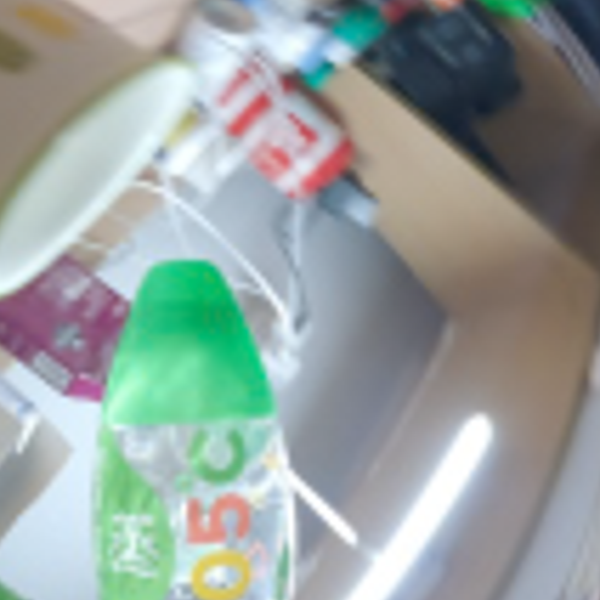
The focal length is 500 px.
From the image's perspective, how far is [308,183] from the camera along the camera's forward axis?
510 millimetres

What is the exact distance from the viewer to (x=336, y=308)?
72.2 centimetres

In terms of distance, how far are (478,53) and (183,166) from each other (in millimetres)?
438

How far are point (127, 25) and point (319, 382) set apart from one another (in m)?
0.519

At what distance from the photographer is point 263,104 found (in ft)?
1.540

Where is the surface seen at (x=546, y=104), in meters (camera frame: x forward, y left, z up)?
(0.687, -0.416, 0.345)

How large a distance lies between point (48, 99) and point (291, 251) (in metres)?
0.428

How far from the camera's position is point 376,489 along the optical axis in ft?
1.689

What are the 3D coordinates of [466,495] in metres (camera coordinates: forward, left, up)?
(0.398, -0.154, -0.161)

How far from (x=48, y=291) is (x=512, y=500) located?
16.20 inches

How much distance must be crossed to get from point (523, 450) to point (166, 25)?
44.8cm

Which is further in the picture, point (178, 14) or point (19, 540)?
point (19, 540)

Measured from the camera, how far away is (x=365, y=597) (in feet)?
1.097

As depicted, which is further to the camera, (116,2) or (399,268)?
(399,268)

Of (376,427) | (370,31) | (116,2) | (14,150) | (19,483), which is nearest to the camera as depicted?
(14,150)

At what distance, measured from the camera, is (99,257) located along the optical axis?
446 mm

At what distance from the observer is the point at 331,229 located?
2.463ft

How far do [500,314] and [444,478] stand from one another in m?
0.276

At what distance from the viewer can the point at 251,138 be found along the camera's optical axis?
490 mm

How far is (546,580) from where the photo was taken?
0.914ft

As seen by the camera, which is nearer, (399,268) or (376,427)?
(376,427)

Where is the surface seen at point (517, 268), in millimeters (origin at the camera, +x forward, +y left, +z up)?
(546, -258, 49)

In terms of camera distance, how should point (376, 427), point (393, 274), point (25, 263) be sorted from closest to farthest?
point (25, 263), point (376, 427), point (393, 274)
